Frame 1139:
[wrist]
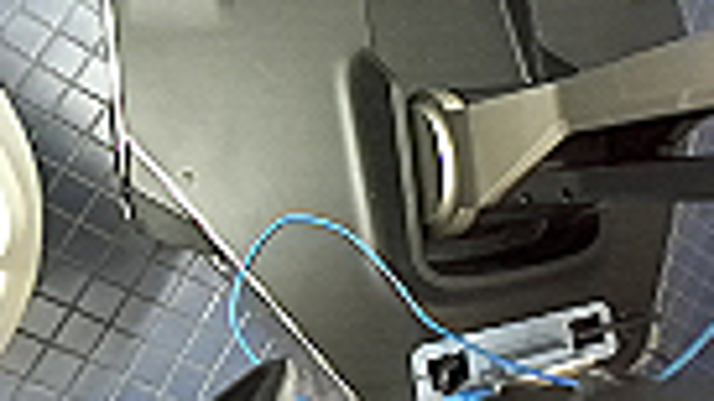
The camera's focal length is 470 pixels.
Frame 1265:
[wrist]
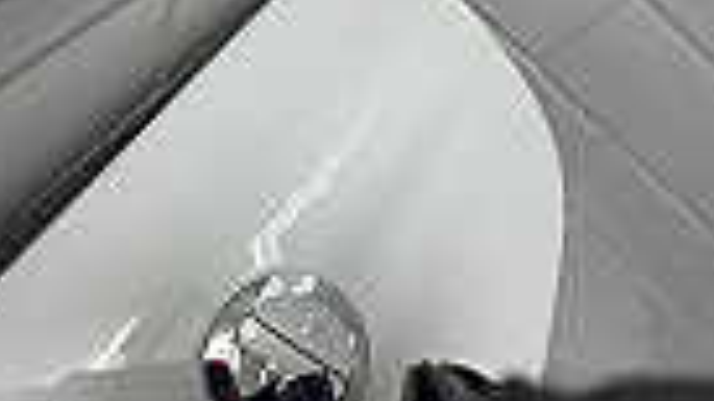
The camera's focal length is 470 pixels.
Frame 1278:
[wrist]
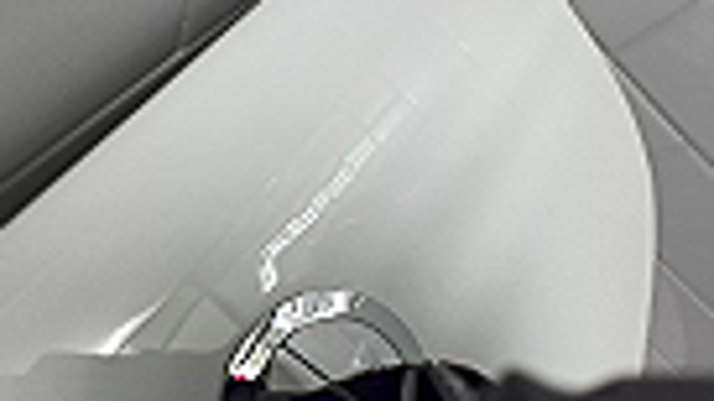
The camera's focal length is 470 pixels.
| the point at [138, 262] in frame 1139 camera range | 64.8 centimetres |
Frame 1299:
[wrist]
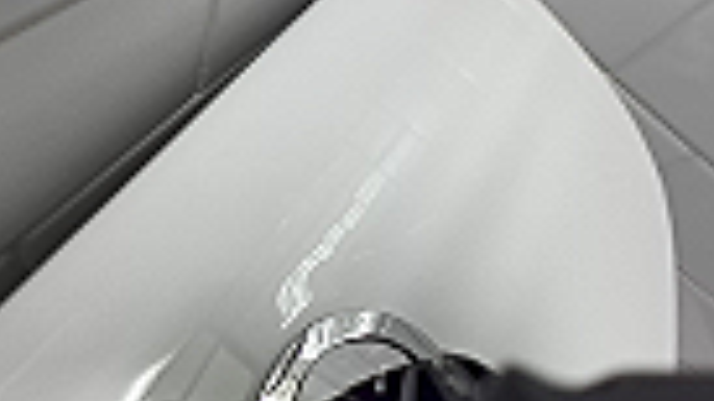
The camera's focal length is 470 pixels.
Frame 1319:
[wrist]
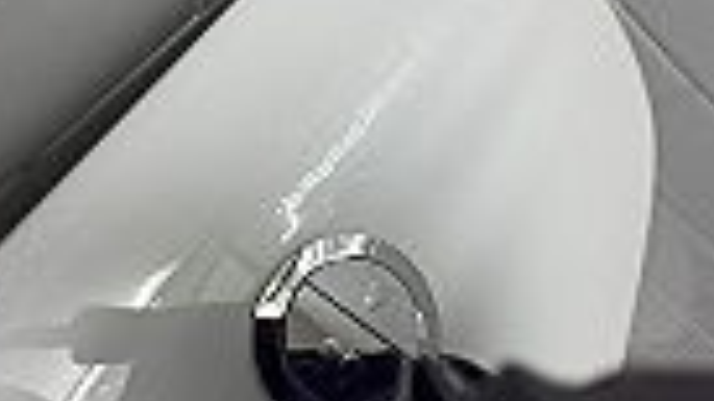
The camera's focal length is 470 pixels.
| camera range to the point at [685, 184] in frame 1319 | 38.2 centimetres |
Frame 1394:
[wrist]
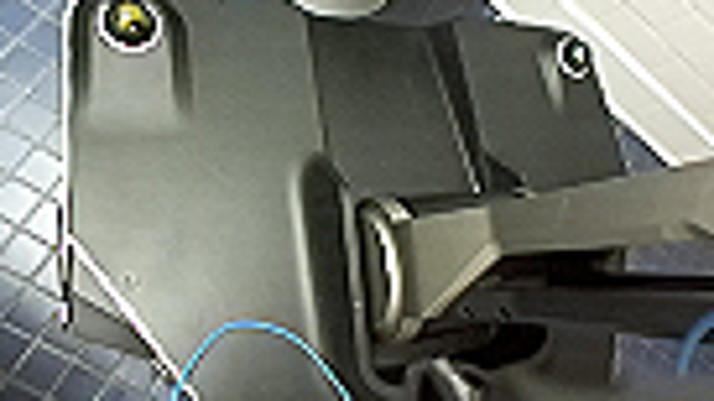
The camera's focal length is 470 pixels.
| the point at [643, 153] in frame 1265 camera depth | 36.2 centimetres |
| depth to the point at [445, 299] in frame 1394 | 32.0 centimetres |
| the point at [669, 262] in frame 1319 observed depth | 45.1 centimetres |
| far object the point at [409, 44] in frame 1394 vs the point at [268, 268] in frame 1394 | The point at [409, 44] in frame 1394 |
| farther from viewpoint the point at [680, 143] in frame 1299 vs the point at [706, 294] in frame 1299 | The point at [706, 294] in frame 1299 |
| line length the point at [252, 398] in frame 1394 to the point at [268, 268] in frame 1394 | 10.6 centimetres |
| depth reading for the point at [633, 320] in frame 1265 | 48.5 centimetres |
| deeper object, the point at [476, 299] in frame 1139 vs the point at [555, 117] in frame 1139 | The point at [476, 299] in frame 1139 |
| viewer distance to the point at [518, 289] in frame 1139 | 44.6 centimetres |
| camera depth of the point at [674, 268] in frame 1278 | 39.4 centimetres |
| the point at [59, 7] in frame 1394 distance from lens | 67.2 centimetres |
